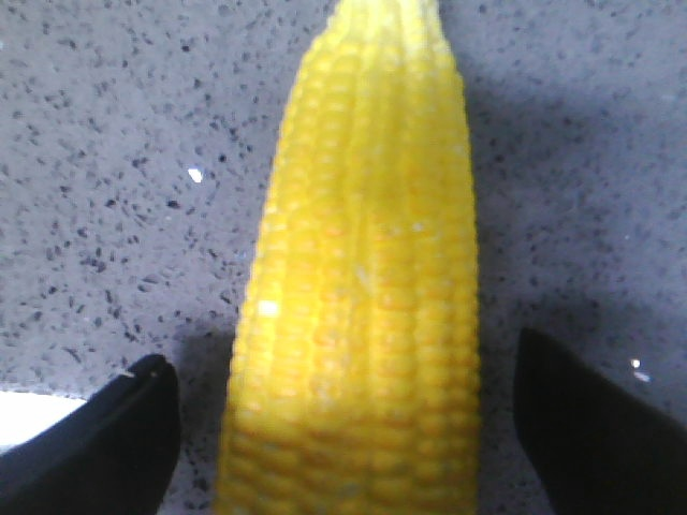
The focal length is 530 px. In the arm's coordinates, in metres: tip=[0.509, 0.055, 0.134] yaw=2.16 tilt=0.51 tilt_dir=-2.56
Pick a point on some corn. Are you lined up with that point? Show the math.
Corn: at (351, 415)
Where the gripper would land: (353, 390)
Offset right in the image: about -0.001 m
Offset up in the image: about -0.001 m
Image right, in the arm's axes = (cos(yaw), sin(yaw)) = (cos(2.16), sin(2.16)) = (-0.556, 0.831)
Image up, in the arm's axes = (-sin(yaw), cos(yaw)) = (-0.831, -0.556)
Move = offset right * image right + offset up * image up = -0.001 * (-0.556, 0.831) + (-0.001) * (-0.831, -0.556) = (0.001, 0.000) m
Goal = tip + move = (0.509, 0.055) + (0.001, 0.000) = (0.510, 0.055) m
Length of the move = sqrt(0.001^2 + 0.000^2) = 0.001 m
Lined up (within 0.02 m)? 0.001 < 0.02, so yes
